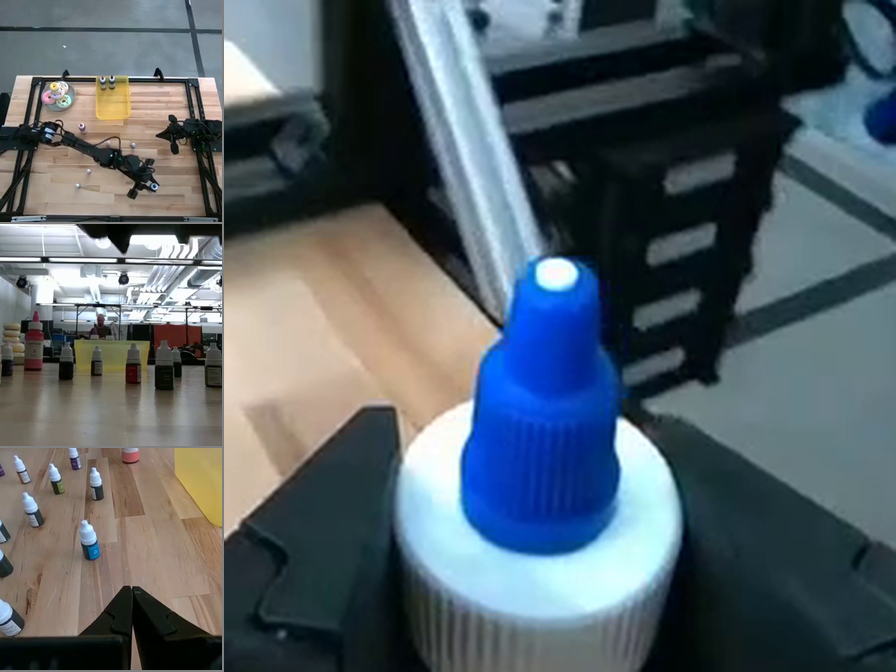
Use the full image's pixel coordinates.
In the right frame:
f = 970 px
**How far does point (371, 216) lie from the point of view of this shot, in m? A rough figure will do.**
~0.39 m

**How far back from the lens is the blue-capped bottle at (543, 485), in m? A rough figure will do.**
~0.08 m

**Please report the distance between the lens and point (662, 251). (Unit: m) A rough figure will do.**
~0.51 m

